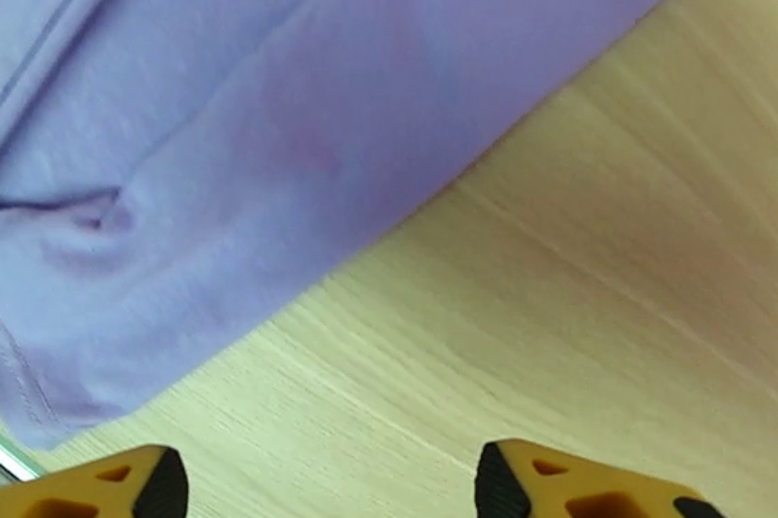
### Quick one: gripper-relative move to the purple cloth @ x=227, y=25, all three components? Measure in centimetres.
3.3 to the left, 4.8 up, 12.6 forward

